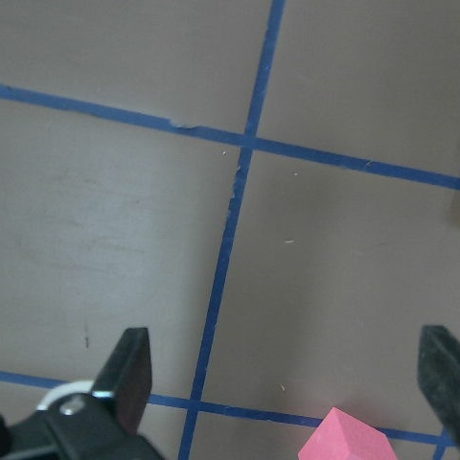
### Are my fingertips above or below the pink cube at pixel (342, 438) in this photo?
Above

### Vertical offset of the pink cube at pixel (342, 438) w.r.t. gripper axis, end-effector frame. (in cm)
17.5 centimeters down

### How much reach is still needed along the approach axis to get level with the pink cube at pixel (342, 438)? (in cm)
18.0 centimeters

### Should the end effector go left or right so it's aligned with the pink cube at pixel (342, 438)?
Right

